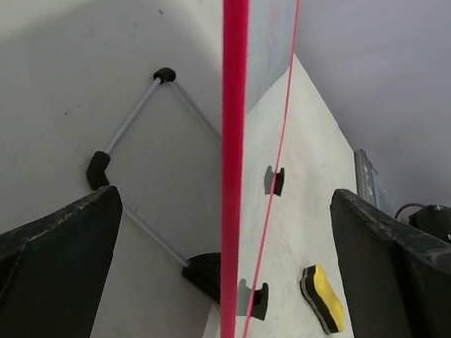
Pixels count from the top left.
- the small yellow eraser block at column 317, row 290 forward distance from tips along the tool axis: 0.065 meters
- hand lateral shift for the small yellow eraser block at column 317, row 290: Right by 0.088 meters
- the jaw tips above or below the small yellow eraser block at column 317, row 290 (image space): Above
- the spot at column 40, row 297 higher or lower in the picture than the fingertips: Lower
